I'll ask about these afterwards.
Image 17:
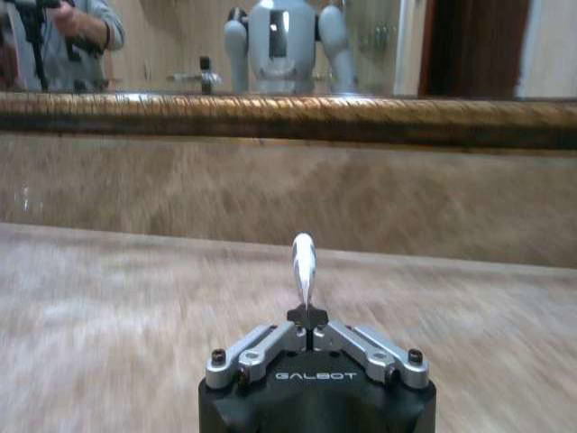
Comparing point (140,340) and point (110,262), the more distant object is point (110,262).
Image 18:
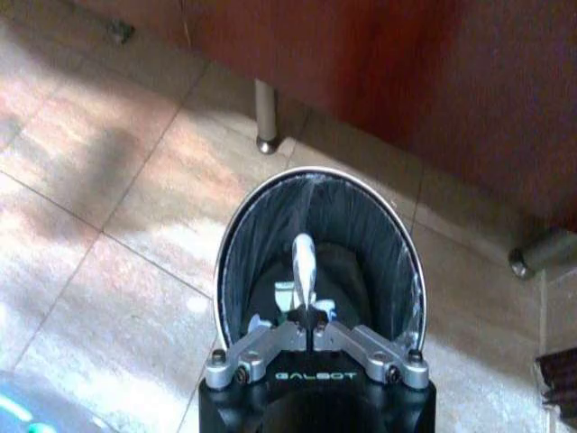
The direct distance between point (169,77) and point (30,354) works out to 57 cm.
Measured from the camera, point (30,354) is 53 cm away.
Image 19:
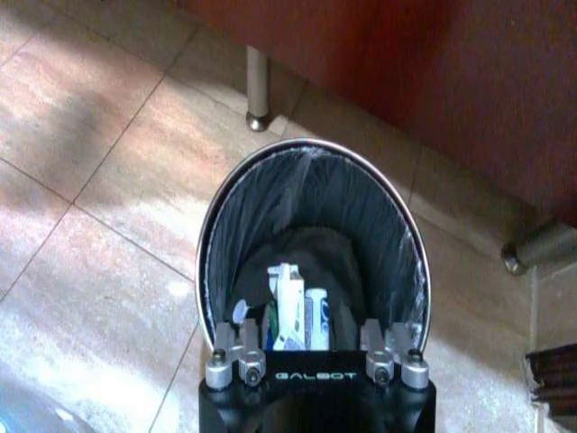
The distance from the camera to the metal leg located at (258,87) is 60 cm.
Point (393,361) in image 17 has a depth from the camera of 13 cm.
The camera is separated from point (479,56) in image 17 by 103 cm.
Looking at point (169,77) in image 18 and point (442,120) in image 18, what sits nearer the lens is point (442,120) in image 18.
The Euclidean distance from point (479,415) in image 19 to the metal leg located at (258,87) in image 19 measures 62 cm.
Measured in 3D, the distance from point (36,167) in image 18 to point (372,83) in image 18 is 76 cm.
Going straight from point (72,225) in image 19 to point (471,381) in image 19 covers 78 cm.
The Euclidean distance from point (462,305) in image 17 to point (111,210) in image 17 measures 55 cm.
